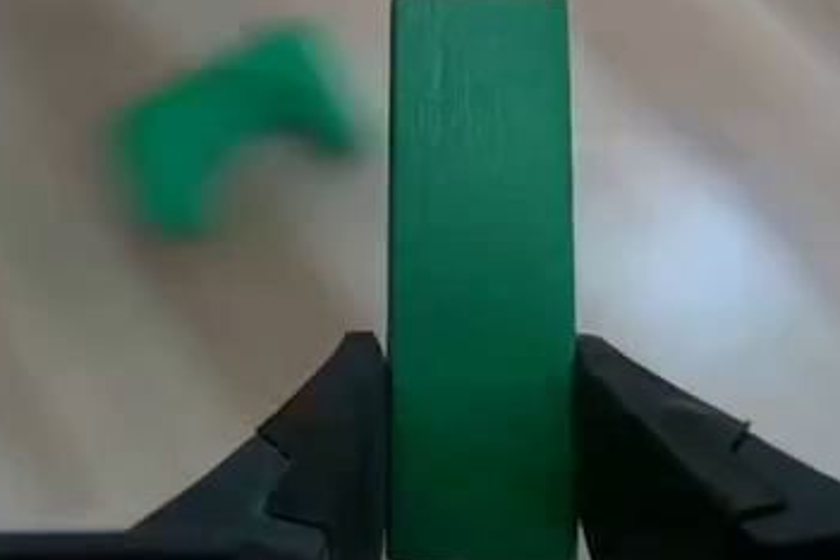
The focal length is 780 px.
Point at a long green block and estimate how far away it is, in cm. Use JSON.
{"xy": [479, 211], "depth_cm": 9.8}
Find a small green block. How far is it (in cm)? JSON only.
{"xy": [262, 92], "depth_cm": 19.6}
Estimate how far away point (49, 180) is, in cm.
23.2
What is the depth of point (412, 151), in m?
0.10
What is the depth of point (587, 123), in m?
0.20
